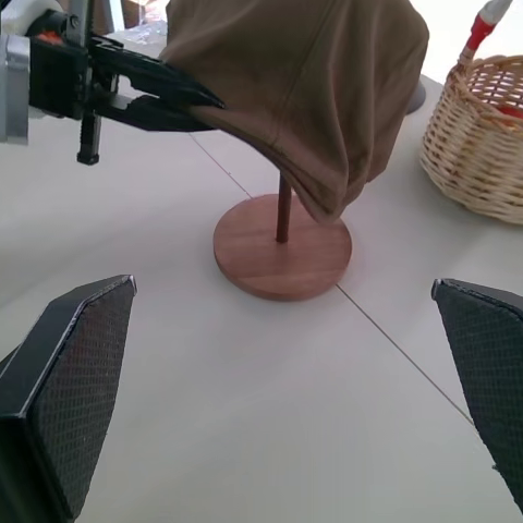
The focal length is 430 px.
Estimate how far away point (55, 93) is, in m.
0.229
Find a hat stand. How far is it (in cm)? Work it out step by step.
Pixel: (282, 247)
Opposite edges: (221, 218), (339, 279)
Span in pixels = √((339 − 221)² + (279 − 218)²) = 133 px
True span ≈ 13.7 cm
Depth = focal length × true span ÷ span in pixels = 430 × 13.7 ÷ 133 = 44.3 cm
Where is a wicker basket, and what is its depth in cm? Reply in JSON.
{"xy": [507, 136], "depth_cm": 39.9}
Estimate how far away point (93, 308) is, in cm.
7.7
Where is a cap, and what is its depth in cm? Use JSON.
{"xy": [315, 81], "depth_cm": 24.4}
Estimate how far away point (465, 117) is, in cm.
42.8
